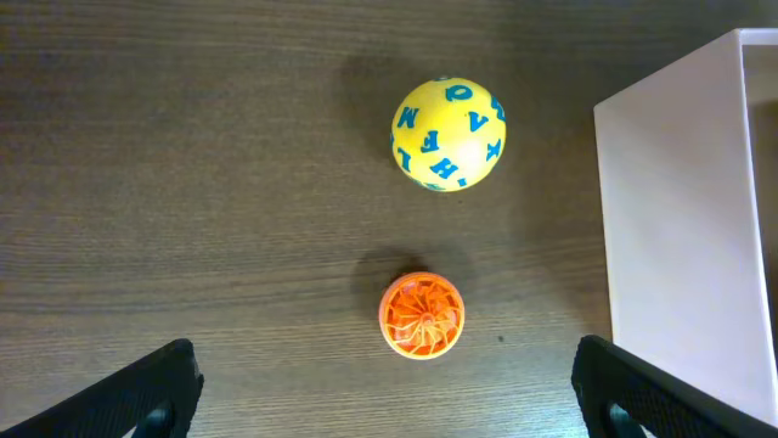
Q1. With the yellow letter ball as the reference, is the orange disc down or up on screen?
A1. down

Q2. Is the orange disc wider than 31 millimetres across?
A2. yes

